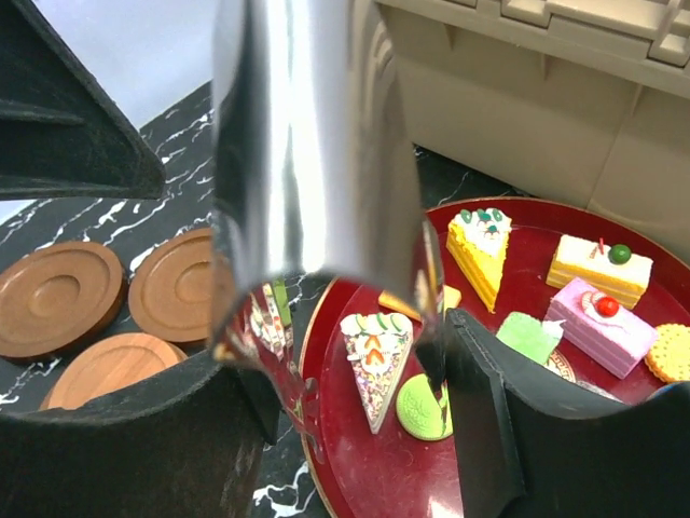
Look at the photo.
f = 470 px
Operator: the depth at the point at (535, 48)? Answer in a sentence.
Robot: In camera coordinates, the point at (535, 48) has a depth of 28.1 cm.
Operator: Nearer to camera: the point at (473, 182), or the point at (369, 431)? Answer in a sentence.
Robot: Out of the point at (473, 182) and the point at (369, 431), closest to the camera is the point at (369, 431).
Operator: Tell me the distance from the viewpoint to the point at (146, 312). Answer in a sentence.
Robot: The depth at the point at (146, 312) is 37.3 cm.
Operator: I'd like to know how much farther the point at (689, 168) is than the point at (174, 401) from where the camera is. Answer in a sentence.
Robot: Subtracting the depth of the point at (174, 401) from that of the point at (689, 168) gives 20.9 cm.
Operator: So how far is the point at (174, 401) from the point at (146, 312)? Answer in a sentence.
Robot: The point at (174, 401) and the point at (146, 312) sit about 32.2 cm from each other.
Operator: distance camera the point at (636, 32)
Answer in a sentence.
Robot: The distance between the camera and the point at (636, 32) comes out to 23.6 cm.
Operator: distance from the point at (689, 168) to the point at (473, 182)? Answer in a sentence.
Robot: The estimated distance from the point at (473, 182) to the point at (689, 168) is 17.9 cm.
